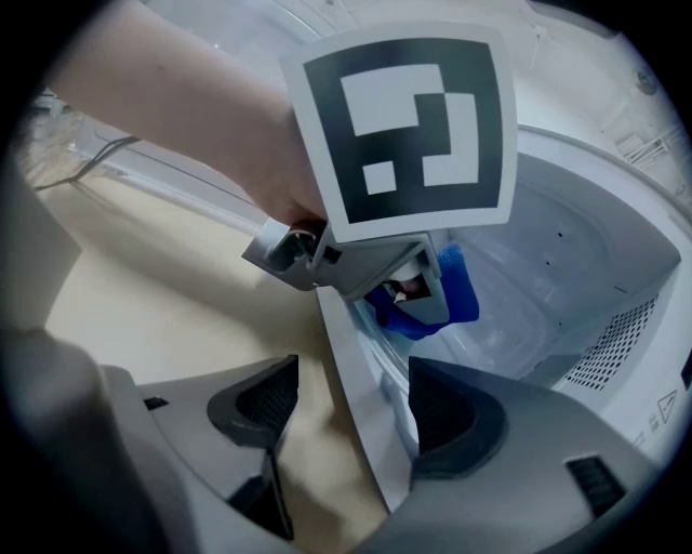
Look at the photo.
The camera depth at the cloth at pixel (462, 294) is 13.4 cm.
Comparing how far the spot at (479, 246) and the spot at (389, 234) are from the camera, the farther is the spot at (479, 246).
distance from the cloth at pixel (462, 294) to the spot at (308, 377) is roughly 15.8 cm
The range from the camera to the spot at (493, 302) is 24.5 cm.
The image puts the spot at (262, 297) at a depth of 15.5 cm.
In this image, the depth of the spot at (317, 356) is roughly 15.0 cm.
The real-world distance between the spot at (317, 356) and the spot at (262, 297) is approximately 8.2 cm.
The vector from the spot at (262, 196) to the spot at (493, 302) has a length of 37.8 cm.
